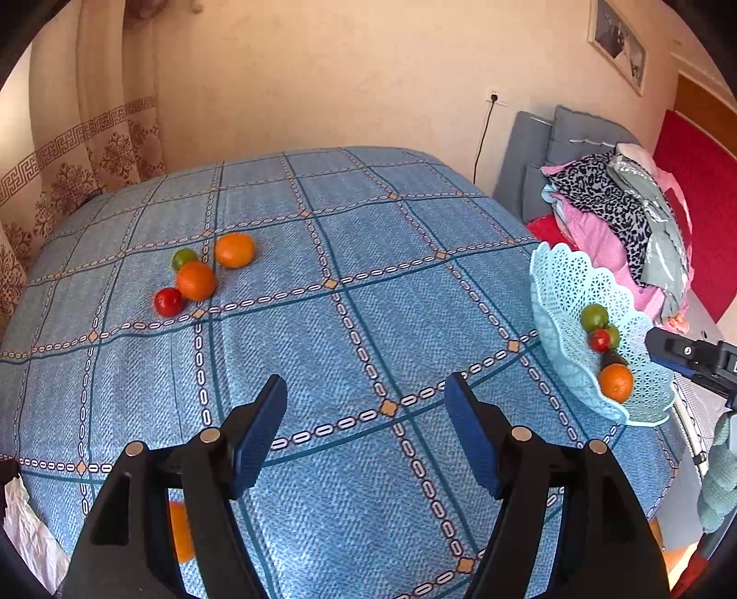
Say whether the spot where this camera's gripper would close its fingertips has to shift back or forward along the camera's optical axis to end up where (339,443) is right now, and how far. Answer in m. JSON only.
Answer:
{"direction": "forward", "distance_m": 0.039}

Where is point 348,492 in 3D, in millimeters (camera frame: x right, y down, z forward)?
(-11, 115, 146)

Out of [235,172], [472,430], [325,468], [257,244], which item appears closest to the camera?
[472,430]

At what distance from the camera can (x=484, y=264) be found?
300 millimetres

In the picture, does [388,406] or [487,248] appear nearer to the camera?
[388,406]

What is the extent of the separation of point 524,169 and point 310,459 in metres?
1.63

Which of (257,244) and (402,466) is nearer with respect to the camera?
(402,466)

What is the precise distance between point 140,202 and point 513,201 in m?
1.64

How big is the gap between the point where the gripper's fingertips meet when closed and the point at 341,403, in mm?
70

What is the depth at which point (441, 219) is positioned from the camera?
0.36m

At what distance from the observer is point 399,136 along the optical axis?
1116mm

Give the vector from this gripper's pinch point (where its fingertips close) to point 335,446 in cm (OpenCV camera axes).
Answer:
(-2.0, 5.8, 3.7)

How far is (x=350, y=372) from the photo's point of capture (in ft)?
0.67

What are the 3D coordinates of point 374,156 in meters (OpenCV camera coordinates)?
(0.018, -0.287, 0.499)

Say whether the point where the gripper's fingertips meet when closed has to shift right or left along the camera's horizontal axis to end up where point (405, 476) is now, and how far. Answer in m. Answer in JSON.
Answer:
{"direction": "right", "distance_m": 0.026}

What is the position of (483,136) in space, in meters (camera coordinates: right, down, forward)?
(0.615, -0.879, 1.200)

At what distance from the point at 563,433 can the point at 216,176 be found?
58.5 cm

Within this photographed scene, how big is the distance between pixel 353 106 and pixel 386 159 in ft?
2.35

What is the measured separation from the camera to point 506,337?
0.770 ft

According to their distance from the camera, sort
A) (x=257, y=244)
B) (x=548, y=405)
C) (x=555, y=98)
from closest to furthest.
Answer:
(x=548, y=405) < (x=257, y=244) < (x=555, y=98)

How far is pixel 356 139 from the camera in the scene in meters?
1.08

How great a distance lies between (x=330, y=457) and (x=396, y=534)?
0.07 metres

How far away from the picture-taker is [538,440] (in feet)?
0.22

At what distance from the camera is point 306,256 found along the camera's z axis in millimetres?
282

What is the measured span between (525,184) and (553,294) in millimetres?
1342

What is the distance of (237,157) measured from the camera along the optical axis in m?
0.97
